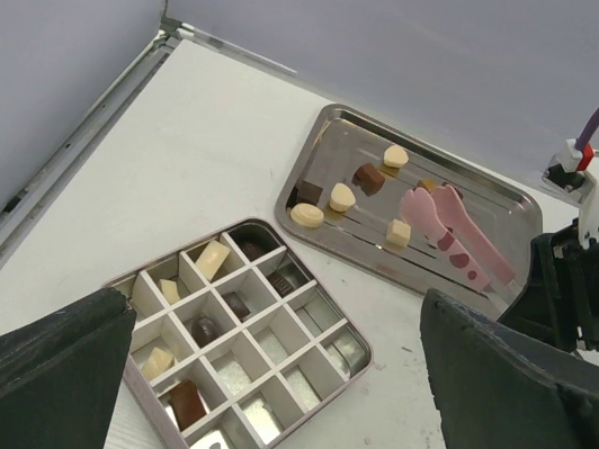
<question>From this vantage point, how far off is the spot at pixel (471, 415)? Answer in cm. Answer in JSON.</question>
<answer>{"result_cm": 10.7}</answer>
<question>closest to cam between the spot at pixel (476, 134) and the spot at pixel (51, 10)? Answer in JSON.</question>
<answer>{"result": "spot at pixel (51, 10)"}</answer>
<question>The spot at pixel (405, 438) is it farther from camera than the spot at pixel (430, 95)? Answer in JSON.</question>
<answer>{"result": false}</answer>
